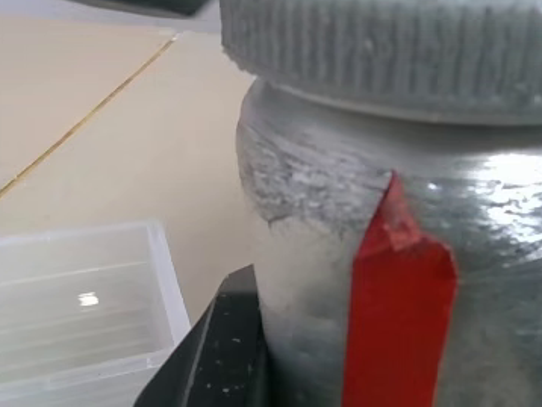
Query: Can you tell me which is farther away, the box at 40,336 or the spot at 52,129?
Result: The spot at 52,129.
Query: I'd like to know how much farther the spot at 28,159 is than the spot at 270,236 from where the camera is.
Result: Roughly 0.355 metres.
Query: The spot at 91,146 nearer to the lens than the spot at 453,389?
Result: No.
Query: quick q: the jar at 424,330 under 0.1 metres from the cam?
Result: Yes.
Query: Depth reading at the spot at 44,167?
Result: Roughly 0.409 metres.
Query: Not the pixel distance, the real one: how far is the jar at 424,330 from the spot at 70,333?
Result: Roughly 0.214 metres.
